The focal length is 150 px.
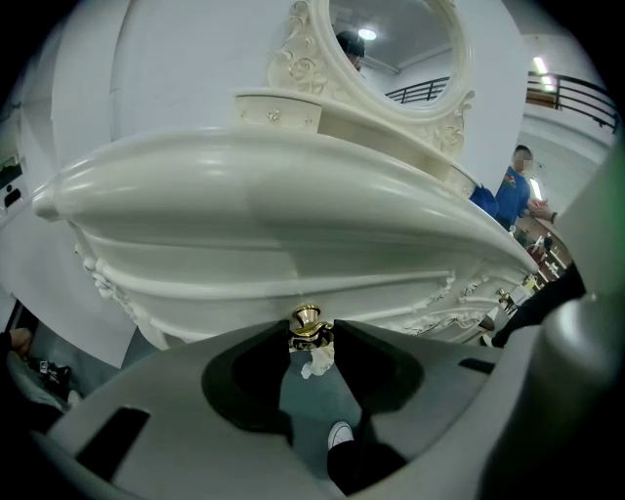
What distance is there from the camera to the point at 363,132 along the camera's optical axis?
0.281 metres

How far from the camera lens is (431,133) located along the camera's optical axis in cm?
32.0

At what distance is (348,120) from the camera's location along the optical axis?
0.248 m

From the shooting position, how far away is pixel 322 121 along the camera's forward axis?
0.834 ft

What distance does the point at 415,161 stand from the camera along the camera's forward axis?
338 millimetres

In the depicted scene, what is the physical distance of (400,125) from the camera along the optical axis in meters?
0.307

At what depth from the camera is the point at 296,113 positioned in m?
0.218

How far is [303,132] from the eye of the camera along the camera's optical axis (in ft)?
0.804

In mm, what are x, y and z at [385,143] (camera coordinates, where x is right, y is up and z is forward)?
(184, 270, 303)

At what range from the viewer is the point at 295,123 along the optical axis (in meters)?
0.230

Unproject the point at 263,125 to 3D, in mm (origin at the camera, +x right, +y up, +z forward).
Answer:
(-92, 234, 222)

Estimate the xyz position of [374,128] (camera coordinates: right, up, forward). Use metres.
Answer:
(0.137, 0.269, 0.257)
